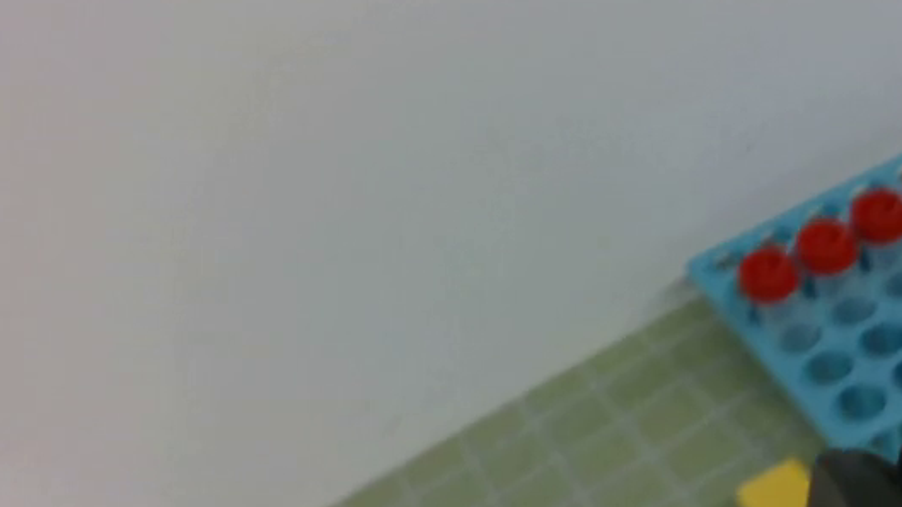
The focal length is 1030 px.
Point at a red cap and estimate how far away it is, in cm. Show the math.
Position in the image: (766, 270)
Endpoints: (739, 274), (797, 274)
Apparent size = 797 - 739 = 58 px
Real size ≈ 3.3 cm
Depth = focal length · real size / apparent size = 1030 · 3.3 / 58 = 58.6 cm
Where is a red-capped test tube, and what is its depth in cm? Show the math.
Position in the image: (880, 210)
Endpoints: (869, 192), (901, 262)
Apparent size = √((901 - 869)² + (262 - 192)²) = 77 px
Real size ≈ 4.7 cm
Depth = focal length · real size / apparent size = 1030 · 4.7 / 77 = 62.9 cm
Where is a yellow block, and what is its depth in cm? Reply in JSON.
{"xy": [773, 497], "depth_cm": 55.3}
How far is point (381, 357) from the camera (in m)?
0.70
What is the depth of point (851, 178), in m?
0.74
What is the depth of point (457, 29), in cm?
59.9
